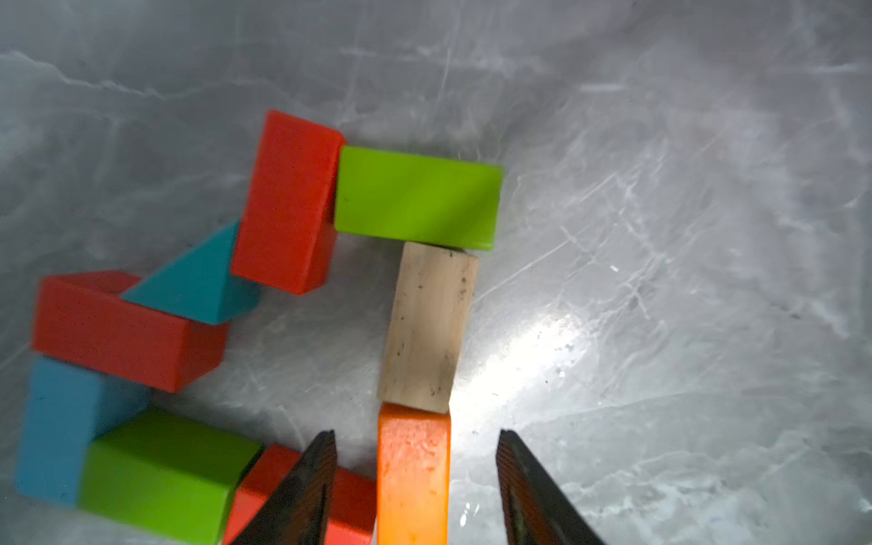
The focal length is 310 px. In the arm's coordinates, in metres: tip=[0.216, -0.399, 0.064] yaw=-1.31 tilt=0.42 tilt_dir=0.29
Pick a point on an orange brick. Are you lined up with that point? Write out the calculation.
Orange brick: at (413, 432)
Where the gripper would land: (428, 405)
Offset right in the picture ≈ -0.006 m
Offset up in the picture ≈ -0.010 m
Picture right, in the arm's axes = (cos(yaw), sin(yaw)) = (cos(-1.31), sin(-1.31)) = (0.258, -0.966)
Picture up, in the arm's axes = (-sin(yaw), cos(yaw)) = (0.966, 0.258)
Move = offset right × picture right + offset up × picture up = -0.006 × (0.258, -0.966) + (-0.010) × (0.966, 0.258) = (-0.011, 0.003) m
Goal = tip + move = (0.216, -0.399) + (-0.011, 0.003) = (0.205, -0.396) m
Distance to move = √((-0.011)² + 0.003²) = 0.011 m
Lined up (within 0.02 m)? 0.011 < 0.02, so yes
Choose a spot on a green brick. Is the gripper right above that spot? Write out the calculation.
Green brick: at (404, 197)
Where the gripper would land: (428, 405)
Offset right in the picture ≈ -0.008 m
Offset up in the picture ≈ 0.075 m
Picture right, in the arm's axes = (cos(yaw), sin(yaw)) = (cos(-1.31), sin(-1.31)) = (0.258, -0.966)
Picture up, in the arm's axes = (-sin(yaw), cos(yaw)) = (0.966, 0.258)
Move = offset right × picture right + offset up × picture up = -0.008 × (0.258, -0.966) + 0.075 × (0.966, 0.258) = (0.070, 0.027) m
Goal = tip + move = (0.216, -0.399) + (0.070, 0.027) = (0.286, -0.372) m
Distance to move = √(0.070² + 0.027²) = 0.075 m
Lined up (within 0.02 m)? 0.075 ≥ 0.02, so no
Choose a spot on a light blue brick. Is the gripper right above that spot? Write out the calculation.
Light blue brick: at (83, 402)
Where the gripper would land: (428, 405)
Offset right in the picture ≈ -0.138 m
Offset up in the picture ≈ 0.000 m
Picture right, in the arm's axes = (cos(yaw), sin(yaw)) = (cos(-1.31), sin(-1.31)) = (0.258, -0.966)
Picture up, in the arm's axes = (-sin(yaw), cos(yaw)) = (0.966, 0.258)
Move = offset right × picture right + offset up × picture up = -0.138 × (0.258, -0.966) + 0.000 × (0.966, 0.258) = (-0.036, 0.133) m
Goal = tip + move = (0.216, -0.399) + (-0.036, 0.133) = (0.180, -0.266) m
Distance to move = √((-0.036)² + 0.133²) = 0.138 m
Lined up (within 0.02 m)? 0.138 ≥ 0.02, so no
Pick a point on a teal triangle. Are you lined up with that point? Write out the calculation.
Teal triangle: at (195, 290)
Where the gripper would land: (428, 405)
Offset right in the picture ≈ -0.089 m
Offset up in the picture ≈ 0.043 m
Picture right, in the arm's axes = (cos(yaw), sin(yaw)) = (cos(-1.31), sin(-1.31)) = (0.258, -0.966)
Picture up, in the arm's axes = (-sin(yaw), cos(yaw)) = (0.966, 0.258)
Move = offset right × picture right + offset up × picture up = -0.089 × (0.258, -0.966) + 0.043 × (0.966, 0.258) = (0.019, 0.097) m
Goal = tip + move = (0.216, -0.399) + (0.019, 0.097) = (0.235, -0.302) m
Distance to move = √(0.019² + 0.097²) = 0.099 m
Lined up (within 0.02 m)? 0.099 ≥ 0.02, so no
